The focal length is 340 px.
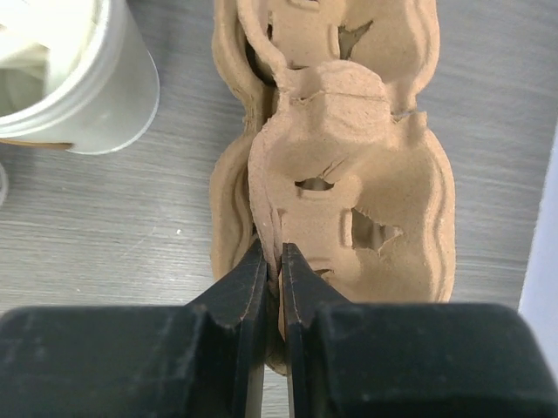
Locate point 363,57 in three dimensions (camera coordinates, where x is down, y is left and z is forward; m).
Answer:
(-0.084, -0.046, 0.187)

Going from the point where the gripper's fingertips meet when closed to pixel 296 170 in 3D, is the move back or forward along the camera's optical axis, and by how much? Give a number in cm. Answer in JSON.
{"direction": "forward", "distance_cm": 2.3}

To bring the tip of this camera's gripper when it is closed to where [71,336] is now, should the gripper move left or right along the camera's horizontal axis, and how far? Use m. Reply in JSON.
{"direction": "left", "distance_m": 0.017}

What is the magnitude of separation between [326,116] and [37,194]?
23.9 centimetres

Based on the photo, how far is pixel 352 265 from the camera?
7.43 inches

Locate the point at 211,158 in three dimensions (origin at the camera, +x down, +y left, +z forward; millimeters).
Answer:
(-42, 58, 286)

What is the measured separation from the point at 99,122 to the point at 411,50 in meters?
0.163

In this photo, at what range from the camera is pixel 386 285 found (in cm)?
17.5

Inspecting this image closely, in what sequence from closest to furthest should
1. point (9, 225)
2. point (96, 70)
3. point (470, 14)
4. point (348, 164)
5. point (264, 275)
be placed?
point (264, 275)
point (96, 70)
point (348, 164)
point (9, 225)
point (470, 14)

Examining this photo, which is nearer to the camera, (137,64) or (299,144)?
(299,144)

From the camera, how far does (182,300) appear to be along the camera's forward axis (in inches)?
11.51

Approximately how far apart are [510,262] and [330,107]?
13.41 inches

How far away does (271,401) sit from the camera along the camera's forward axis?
32.1 cm

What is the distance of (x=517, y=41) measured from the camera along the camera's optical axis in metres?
0.342

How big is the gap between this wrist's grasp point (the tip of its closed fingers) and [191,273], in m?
0.165

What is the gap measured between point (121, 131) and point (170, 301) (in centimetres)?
14.6

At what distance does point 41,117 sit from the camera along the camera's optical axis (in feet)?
0.424

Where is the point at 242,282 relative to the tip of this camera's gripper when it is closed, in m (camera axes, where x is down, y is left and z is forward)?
(0.003, 0.008, -0.055)

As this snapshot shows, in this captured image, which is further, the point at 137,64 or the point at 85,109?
the point at 137,64

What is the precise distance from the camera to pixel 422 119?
15.0cm

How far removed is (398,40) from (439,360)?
0.180 metres

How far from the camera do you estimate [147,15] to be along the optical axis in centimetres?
26.5

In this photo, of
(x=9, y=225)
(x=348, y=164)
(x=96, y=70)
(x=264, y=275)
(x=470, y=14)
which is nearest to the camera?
(x=264, y=275)

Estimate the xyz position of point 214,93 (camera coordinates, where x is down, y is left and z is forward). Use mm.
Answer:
(-95, 54, 281)

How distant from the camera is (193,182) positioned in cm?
28.5

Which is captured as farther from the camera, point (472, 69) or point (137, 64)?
point (472, 69)
